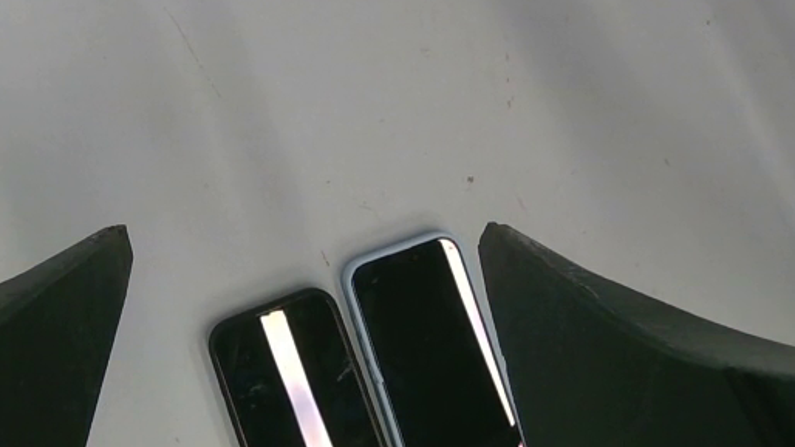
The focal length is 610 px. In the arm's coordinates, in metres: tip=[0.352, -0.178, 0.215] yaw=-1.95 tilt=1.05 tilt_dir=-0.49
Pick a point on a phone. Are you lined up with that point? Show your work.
Phone: pixel (300, 412)
Going straight down, the gripper lands at: (246, 241)
Offset right in the image ≈ 0.030 m
Offset up in the image ≈ -0.095 m
Image right, in the arm's axes = (cos(yaw), sin(yaw)) = (cos(-1.95), sin(-1.95)) = (-0.370, -0.929)
Image up, in the arm's axes = (-sin(yaw), cos(yaw)) = (0.929, -0.370)
Move = offset right × image right + offset up × image up = 0.030 × (-0.370, -0.929) + (-0.095) × (0.929, -0.370) = (-0.099, 0.007) m
Goal = tip + move = (0.352, -0.178) + (-0.099, 0.007) = (0.253, -0.171) m
Distance to move = √((-0.099)² + 0.007²) = 0.099 m
Lined up (within 0.02 m)? 0.099 ≥ 0.02, so no
